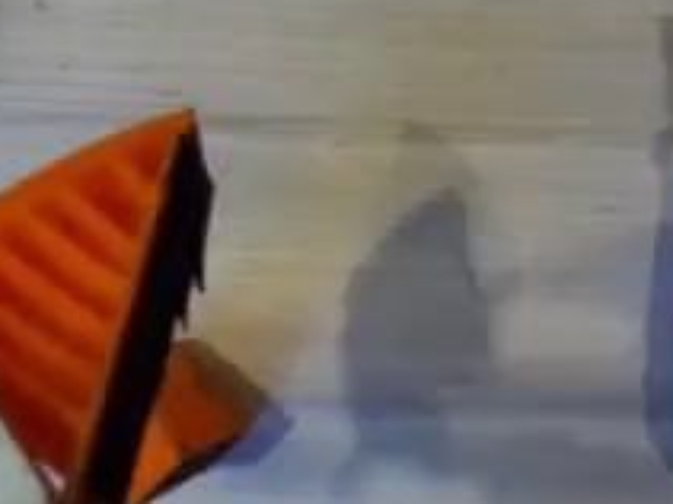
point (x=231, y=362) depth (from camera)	40.7 centimetres
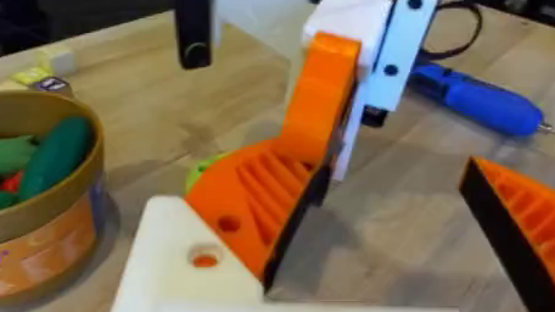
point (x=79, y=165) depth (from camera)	29.5 centimetres
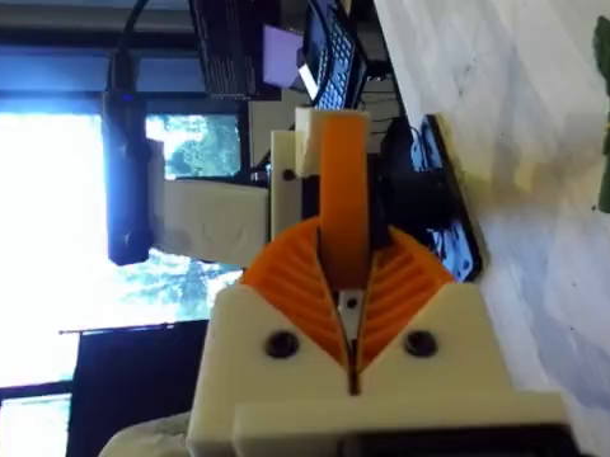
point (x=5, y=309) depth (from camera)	237.2 centimetres
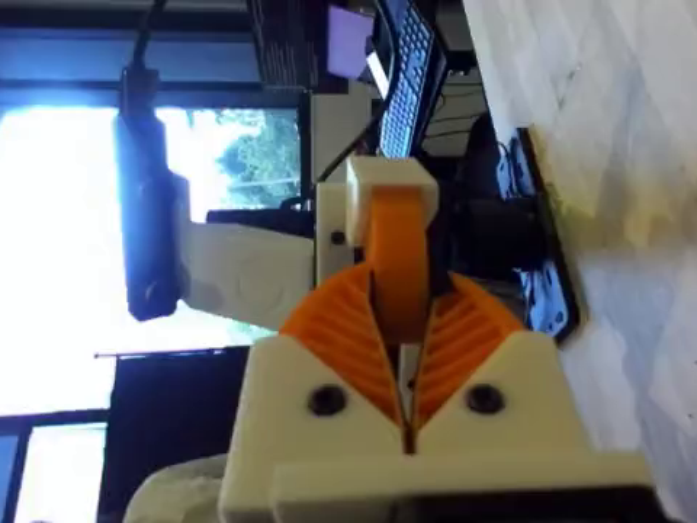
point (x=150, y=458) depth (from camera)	169.4 centimetres
